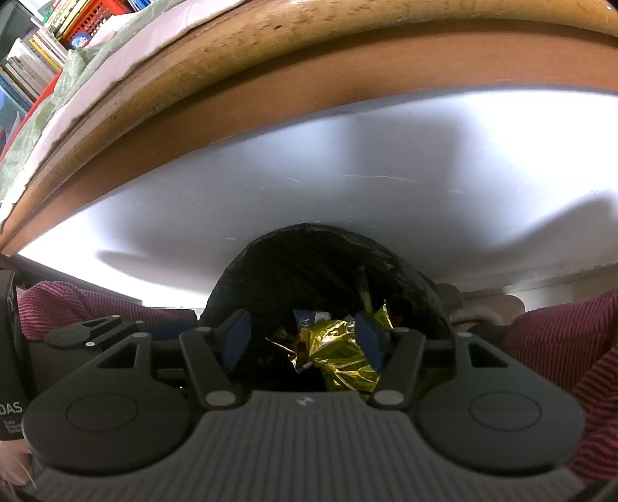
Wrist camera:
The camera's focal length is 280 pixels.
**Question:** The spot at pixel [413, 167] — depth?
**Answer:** 8.1in

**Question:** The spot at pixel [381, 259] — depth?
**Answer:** 10.1in

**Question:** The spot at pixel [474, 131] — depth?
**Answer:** 6.3in

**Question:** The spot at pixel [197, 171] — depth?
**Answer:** 8.5in

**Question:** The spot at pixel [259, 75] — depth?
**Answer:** 4.4in

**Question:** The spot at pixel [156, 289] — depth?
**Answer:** 23.9in

